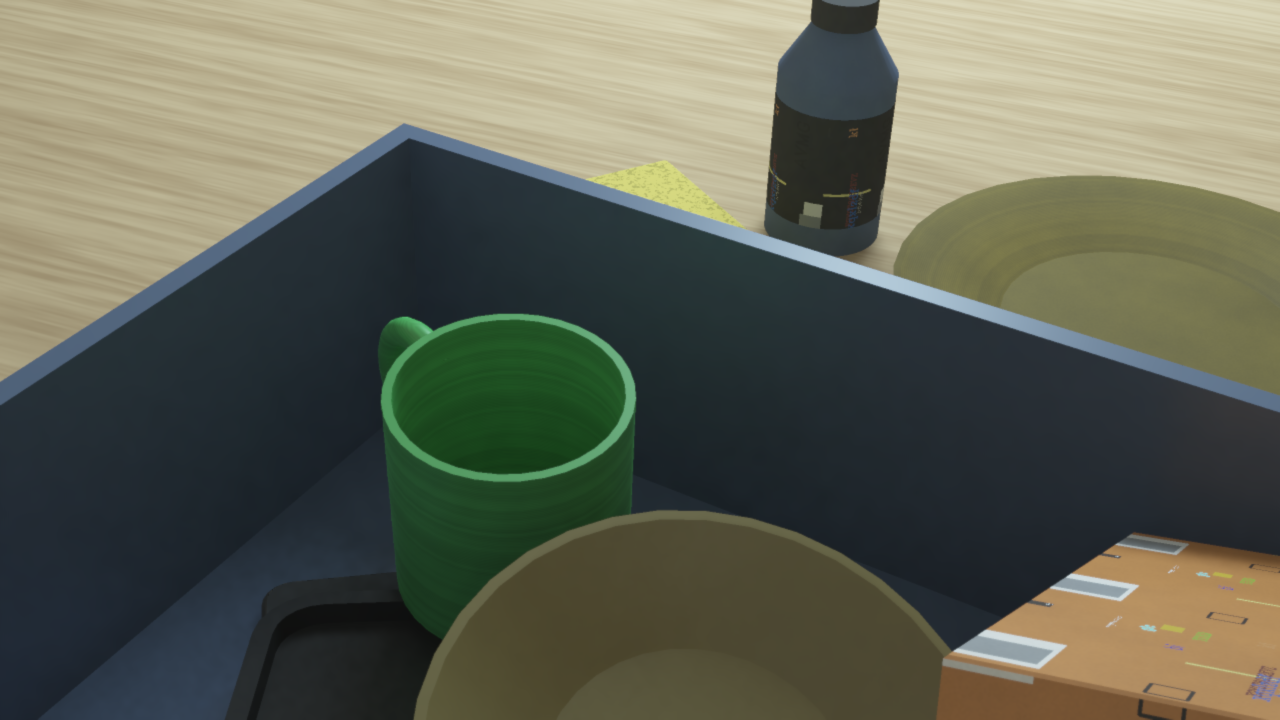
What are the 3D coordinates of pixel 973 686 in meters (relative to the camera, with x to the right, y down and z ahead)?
(0.066, 0.065, 0.329)

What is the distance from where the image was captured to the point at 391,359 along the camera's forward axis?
0.564 m

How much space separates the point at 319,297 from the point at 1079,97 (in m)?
0.513

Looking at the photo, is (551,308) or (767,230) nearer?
(551,308)

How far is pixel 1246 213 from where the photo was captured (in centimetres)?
79.7

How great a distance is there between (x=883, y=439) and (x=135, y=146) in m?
0.464

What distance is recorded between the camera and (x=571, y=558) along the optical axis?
0.454 meters

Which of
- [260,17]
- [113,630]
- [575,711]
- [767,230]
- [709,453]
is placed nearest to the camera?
[575,711]

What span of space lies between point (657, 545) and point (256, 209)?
1.342 ft

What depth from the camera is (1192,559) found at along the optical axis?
47.7cm

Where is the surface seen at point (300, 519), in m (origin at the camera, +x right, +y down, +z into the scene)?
(-0.126, 0.059, 0.613)

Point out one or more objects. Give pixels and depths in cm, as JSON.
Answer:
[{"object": "mug", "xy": [497, 425], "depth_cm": 56.3}]

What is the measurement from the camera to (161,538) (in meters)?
0.557

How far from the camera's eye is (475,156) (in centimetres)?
60.2

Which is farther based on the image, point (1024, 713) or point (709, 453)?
point (709, 453)

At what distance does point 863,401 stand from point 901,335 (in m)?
0.032

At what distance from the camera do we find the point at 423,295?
0.650 m

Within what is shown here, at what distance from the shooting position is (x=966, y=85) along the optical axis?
942 millimetres
